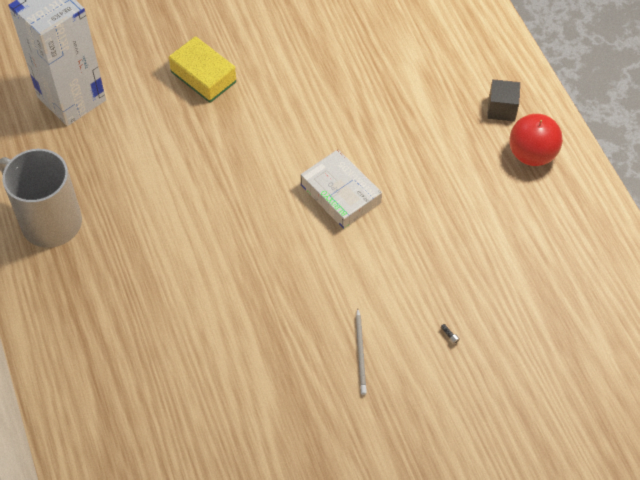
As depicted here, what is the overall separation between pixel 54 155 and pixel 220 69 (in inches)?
11.78

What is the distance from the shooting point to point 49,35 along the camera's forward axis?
1559mm

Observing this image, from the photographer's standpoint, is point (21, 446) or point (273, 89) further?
point (273, 89)

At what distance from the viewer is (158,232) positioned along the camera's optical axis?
1.623 m

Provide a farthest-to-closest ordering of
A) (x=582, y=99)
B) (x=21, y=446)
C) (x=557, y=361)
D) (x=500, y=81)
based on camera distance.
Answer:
1. (x=582, y=99)
2. (x=500, y=81)
3. (x=557, y=361)
4. (x=21, y=446)

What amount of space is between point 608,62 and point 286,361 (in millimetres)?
1451

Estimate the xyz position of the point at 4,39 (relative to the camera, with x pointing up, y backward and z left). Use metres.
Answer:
(0.304, -1.800, 0.479)

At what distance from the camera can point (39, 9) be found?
1.570 m

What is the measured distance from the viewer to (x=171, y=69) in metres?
1.759

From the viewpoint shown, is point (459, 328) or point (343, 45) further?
point (343, 45)

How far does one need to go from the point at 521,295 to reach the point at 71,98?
0.685 m

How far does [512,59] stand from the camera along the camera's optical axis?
1.786m

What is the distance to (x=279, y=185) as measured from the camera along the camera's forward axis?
5.460 ft

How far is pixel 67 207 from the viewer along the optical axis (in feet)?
5.125

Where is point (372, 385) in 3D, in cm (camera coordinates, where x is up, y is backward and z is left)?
(-18.5, -150.6, -6.7)

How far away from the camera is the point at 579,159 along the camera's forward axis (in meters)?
1.691

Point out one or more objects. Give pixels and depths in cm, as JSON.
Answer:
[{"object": "mug", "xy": [39, 182], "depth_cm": 161.4}, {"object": "sponge", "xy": [202, 69], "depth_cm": 172.5}]

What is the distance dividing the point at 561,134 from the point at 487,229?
0.171 meters
